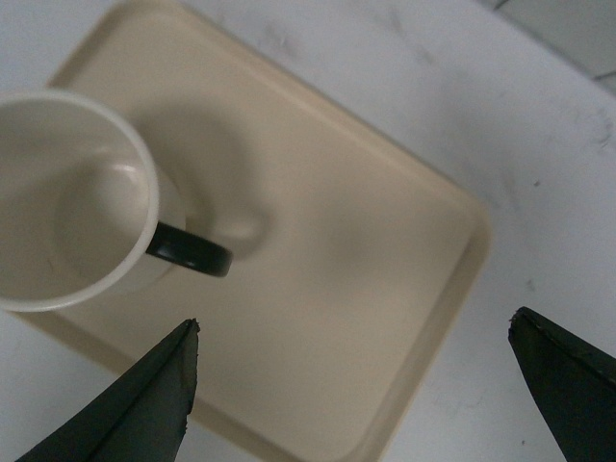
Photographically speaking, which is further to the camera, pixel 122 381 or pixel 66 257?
pixel 66 257

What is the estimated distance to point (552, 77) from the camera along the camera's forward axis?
30.3 cm

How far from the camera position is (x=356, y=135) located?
275mm

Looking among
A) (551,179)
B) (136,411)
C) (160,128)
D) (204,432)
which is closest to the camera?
(136,411)

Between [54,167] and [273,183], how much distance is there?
0.446 feet

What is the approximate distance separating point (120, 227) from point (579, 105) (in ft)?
1.17

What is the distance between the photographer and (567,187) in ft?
0.96

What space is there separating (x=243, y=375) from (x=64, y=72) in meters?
0.23

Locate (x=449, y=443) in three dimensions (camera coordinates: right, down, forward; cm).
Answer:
(9.7, 14.3, 26.1)

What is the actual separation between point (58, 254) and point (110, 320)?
2.10 inches

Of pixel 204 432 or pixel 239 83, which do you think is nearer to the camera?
pixel 204 432

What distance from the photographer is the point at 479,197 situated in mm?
284

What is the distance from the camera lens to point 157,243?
17.9cm

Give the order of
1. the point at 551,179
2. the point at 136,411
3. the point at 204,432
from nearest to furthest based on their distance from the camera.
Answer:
the point at 136,411
the point at 204,432
the point at 551,179

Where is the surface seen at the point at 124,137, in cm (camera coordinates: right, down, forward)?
(-8.6, -4.6, 17.9)

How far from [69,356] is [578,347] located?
0.26 m

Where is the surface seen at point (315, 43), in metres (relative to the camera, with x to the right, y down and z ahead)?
(0.005, -0.142, 0.282)

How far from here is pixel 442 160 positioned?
0.930 feet

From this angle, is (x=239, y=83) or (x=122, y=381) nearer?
(x=122, y=381)

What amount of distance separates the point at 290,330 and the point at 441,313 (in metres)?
0.11

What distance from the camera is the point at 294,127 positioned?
0.27 meters

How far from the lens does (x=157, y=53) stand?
10.42 inches

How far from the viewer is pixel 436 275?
27.1cm
